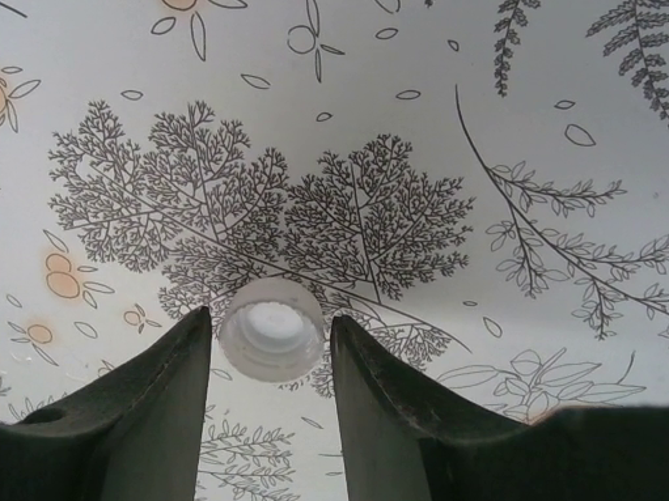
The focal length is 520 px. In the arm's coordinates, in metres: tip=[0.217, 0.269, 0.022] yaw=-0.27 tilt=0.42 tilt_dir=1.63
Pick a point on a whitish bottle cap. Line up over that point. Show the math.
Whitish bottle cap: pixel (271, 328)
Where the gripper would land: (271, 317)
Gap right in the image ≈ 0.000 m
Gap up in the image ≈ -0.004 m
Image right, in the arm's axes = (cos(yaw), sin(yaw)) = (cos(-0.27), sin(-0.27)) = (0.964, -0.267)
Image up, in the arm's axes = (-sin(yaw), cos(yaw)) = (0.267, 0.964)
Move = gap right · image right + gap up · image up = 0.000 · (0.964, -0.267) + (-0.004) · (0.267, 0.964) = (-0.001, -0.004) m
Goal = tip + move = (0.217, 0.269) + (-0.001, -0.004) = (0.216, 0.265) m
Length of the move = √((-0.001)² + (-0.004)²) = 0.004 m
Lined up before the move (within 0.02 m)? 0.004 < 0.02, so yes
